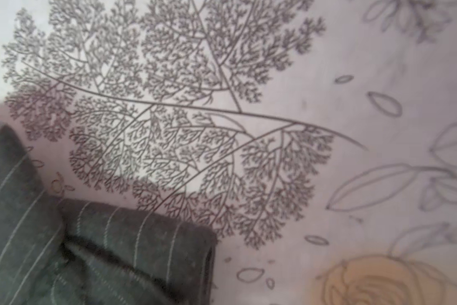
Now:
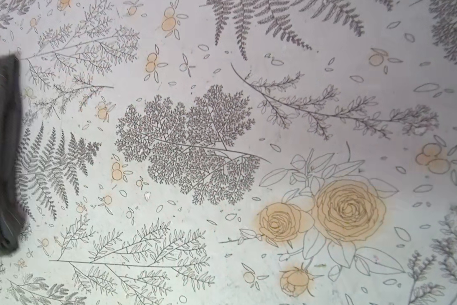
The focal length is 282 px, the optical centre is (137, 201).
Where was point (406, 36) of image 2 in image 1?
out of view
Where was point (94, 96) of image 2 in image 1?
out of view
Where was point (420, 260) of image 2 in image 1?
out of view
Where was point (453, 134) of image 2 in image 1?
out of view
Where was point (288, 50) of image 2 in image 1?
out of view
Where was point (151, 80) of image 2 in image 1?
out of view
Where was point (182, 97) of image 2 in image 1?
out of view
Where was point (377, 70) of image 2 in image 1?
out of view
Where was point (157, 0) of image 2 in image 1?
out of view
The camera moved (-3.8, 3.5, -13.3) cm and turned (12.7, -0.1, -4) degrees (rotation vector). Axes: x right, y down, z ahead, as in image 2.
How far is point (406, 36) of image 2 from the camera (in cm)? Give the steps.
Match in image 1: out of view, so can't triangulate
Estimated depth ≈ 17.8 cm
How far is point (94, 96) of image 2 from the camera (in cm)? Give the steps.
Match in image 1: out of view, so can't triangulate
Estimated depth ≈ 28.4 cm
